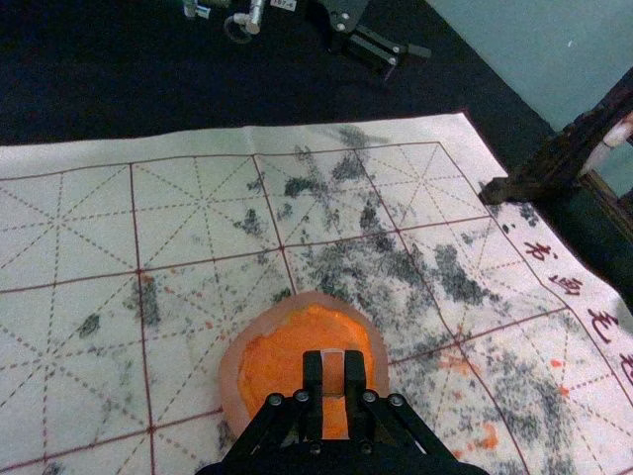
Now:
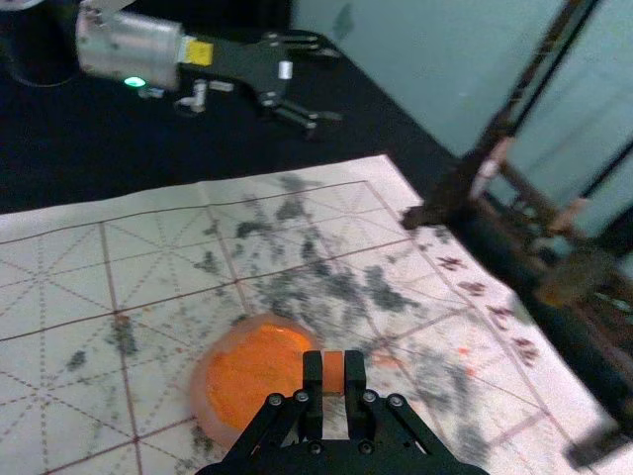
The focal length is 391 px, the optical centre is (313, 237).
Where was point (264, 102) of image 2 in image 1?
[336, 26]
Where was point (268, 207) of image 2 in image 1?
[324, 163]
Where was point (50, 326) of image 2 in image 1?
[63, 280]
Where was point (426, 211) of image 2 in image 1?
[513, 184]
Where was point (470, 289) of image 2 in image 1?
[563, 285]
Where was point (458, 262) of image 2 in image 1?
[549, 250]
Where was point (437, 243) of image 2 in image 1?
[524, 225]
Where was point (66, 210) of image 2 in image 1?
[93, 146]
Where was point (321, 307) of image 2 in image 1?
[381, 289]
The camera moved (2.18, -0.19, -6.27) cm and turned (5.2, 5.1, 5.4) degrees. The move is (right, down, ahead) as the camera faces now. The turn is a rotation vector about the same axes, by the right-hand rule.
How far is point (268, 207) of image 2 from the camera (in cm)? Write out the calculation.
In image 1: (324, 163)
Lens distortion: small
Without the rotation = (324, 163) rotated by (-5.2, -5.1, -5.4) degrees = (284, 200)
Shift in x = 284 - 268 = 16 px
Pixels from centre = 284 - 313 = -29 px
Depth = (focal length * move right - pixels from centre * move ahead) / shift = (391 * 2.18 - (-29) * (-6.27)) / 16 = (852.38 - 181.83) / 16 = 670.55 / 16 = 41.9 cm
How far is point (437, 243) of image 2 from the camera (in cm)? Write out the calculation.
In image 1: (524, 225)
Lens distortion: small
Without the rotation = (524, 225) rotated by (-5.2, -5.1, -5.4) degrees = (481, 243)
Shift in x = 481 - 437 = 44 px
Pixels from centre = 481 - 313 = 168 px
Depth = (focal length * move right - pixels from centre * move ahead) / shift = (391 * 2.18 - 168 * (-6.27)) / 44 = (852.38 - (-1053.36)) / 44 = 1905.74 / 44 = 43.3 cm
